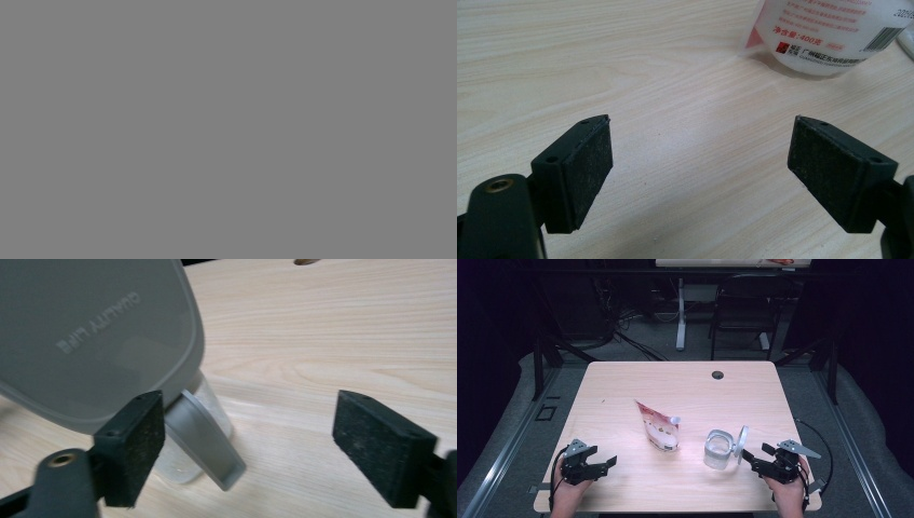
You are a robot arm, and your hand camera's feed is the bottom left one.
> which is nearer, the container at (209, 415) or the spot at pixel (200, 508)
The container at (209, 415)
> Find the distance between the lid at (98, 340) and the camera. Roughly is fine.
94 mm
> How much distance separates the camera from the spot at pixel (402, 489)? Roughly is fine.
67 mm
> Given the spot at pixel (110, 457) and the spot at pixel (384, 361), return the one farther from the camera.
The spot at pixel (384, 361)
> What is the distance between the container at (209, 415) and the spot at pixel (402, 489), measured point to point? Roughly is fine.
82 mm
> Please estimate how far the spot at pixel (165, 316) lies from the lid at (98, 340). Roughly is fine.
31 mm
